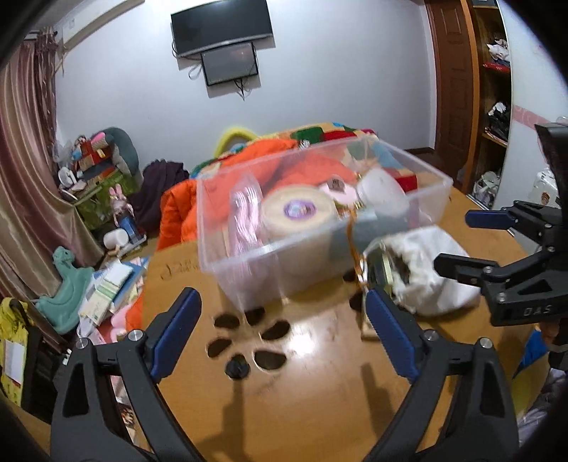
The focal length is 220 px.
1. Give the 3D distance separating the wooden table at pixel (320, 391) and the spot at pixel (257, 292).
(A) 14.7 centimetres (B) 9.8 centimetres
(B)
2. What is the distance between the spot at pixel (154, 190) and the tape roll at pixel (298, 211), measured point to point?
(A) 58.6 centimetres (B) 88.7 centimetres
(B)
3. How far does the camera sit from the tape roll at pixel (298, 211)?
(A) 41.8 centimetres (B) 28.1 centimetres (C) 18.9 centimetres (D) 12.7 centimetres
(C)
